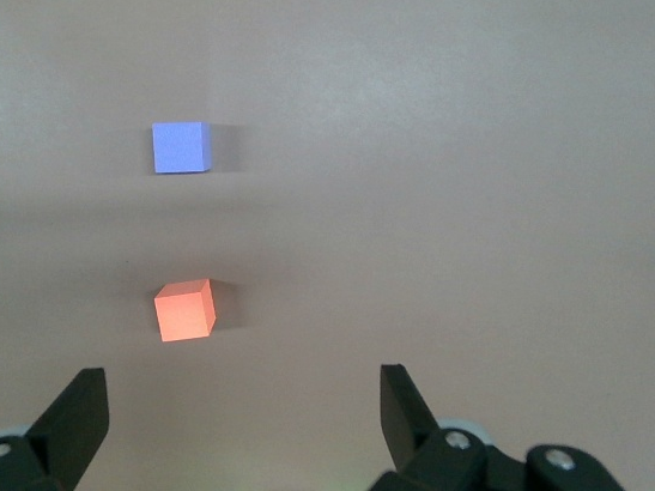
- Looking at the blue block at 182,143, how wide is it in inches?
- 2.7 inches
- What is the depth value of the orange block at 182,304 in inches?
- 23.4 inches
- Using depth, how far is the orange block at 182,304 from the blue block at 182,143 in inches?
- 8.1 inches
